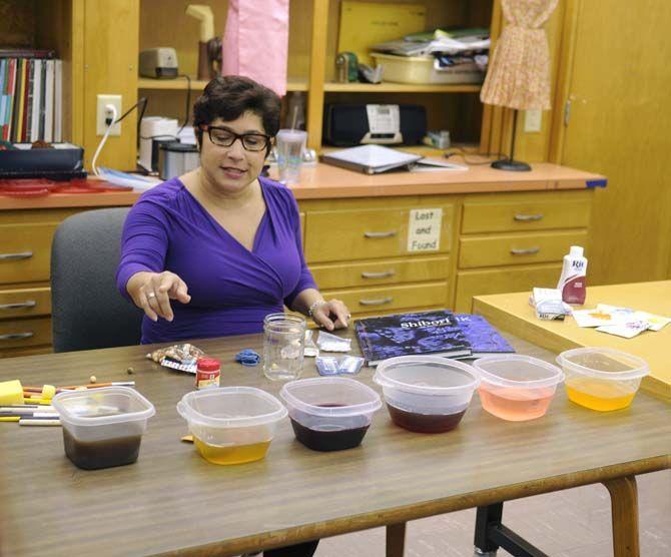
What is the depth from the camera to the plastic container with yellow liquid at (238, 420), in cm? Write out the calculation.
Edges: (177, 411), (287, 411)
Physical size across the view ≈ 16.0 cm
Apparent size = 287 - 177 = 110 px
Focal length ≈ 980 px
Distance = focal length * physical size / apparent size = 980 * 16.0 / 110 = 142.5 cm
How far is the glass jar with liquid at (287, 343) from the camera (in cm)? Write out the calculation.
Edges: (285, 312), (283, 381)
Physical size across the view ≈ 12.6 cm
Apparent size = sqrt((285 - 283)^2 + (381 - 312)^2) = 69 px
Distance = focal length * physical size / apparent size = 980 * 12.6 / 69 = 179.0 cm
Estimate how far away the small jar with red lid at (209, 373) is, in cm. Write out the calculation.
Edges: (206, 357), (206, 387)
Physical size across the view ≈ 5.3 cm
Apparent size = 387 - 357 = 30 px
Distance = focal length * physical size / apparent size = 980 * 5.3 / 30 = 173.1 cm
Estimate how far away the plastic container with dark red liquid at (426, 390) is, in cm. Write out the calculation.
Edges: (374, 381), (478, 381)
Physical size across the view ≈ 16.8 cm
Apparent size = 478 - 374 = 104 px
Distance = focal length * physical size / apparent size = 980 * 16.8 / 104 = 158.3 cm
